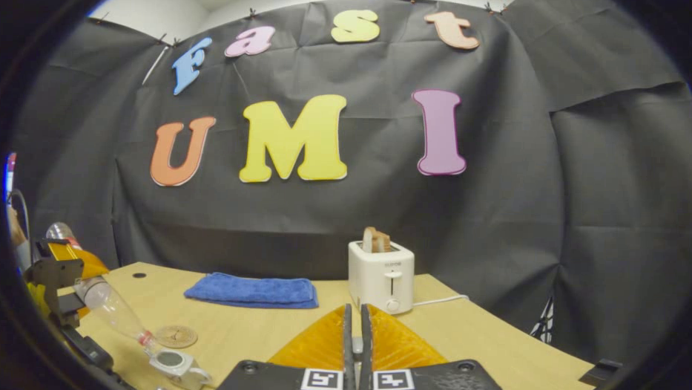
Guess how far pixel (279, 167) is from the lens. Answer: 29.0 inches.
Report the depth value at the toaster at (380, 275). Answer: 18.4 inches.
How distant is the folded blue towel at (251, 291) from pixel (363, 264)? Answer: 14.2 inches.
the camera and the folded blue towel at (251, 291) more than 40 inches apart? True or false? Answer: False.
